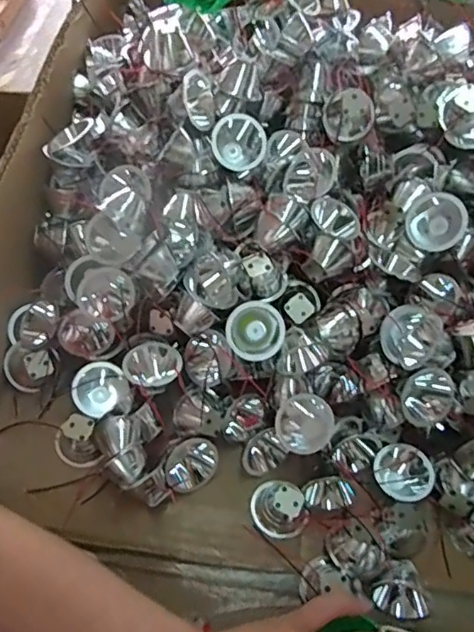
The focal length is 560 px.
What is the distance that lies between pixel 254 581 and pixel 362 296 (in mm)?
230

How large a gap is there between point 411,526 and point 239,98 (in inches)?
13.81

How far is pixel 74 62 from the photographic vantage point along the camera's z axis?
52.6 centimetres

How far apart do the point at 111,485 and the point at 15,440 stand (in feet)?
0.27

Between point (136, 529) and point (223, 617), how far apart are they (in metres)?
0.09

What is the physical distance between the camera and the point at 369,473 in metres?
0.43

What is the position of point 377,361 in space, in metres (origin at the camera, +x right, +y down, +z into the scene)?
(0.108, 0.037, 0.443)

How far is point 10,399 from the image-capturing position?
0.43 metres

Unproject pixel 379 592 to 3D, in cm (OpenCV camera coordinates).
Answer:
(9.7, 19.0, 38.1)

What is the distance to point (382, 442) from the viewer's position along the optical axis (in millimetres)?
437

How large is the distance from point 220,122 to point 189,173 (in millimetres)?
45

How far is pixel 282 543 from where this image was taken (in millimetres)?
410

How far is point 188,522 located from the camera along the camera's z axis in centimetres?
40.8

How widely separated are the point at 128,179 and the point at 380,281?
212 mm

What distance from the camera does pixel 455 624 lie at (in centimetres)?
38.1

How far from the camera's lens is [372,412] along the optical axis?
0.45 metres

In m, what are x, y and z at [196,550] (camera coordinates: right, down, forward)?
(-0.031, 0.171, 0.399)

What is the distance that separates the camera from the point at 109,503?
40.4 centimetres
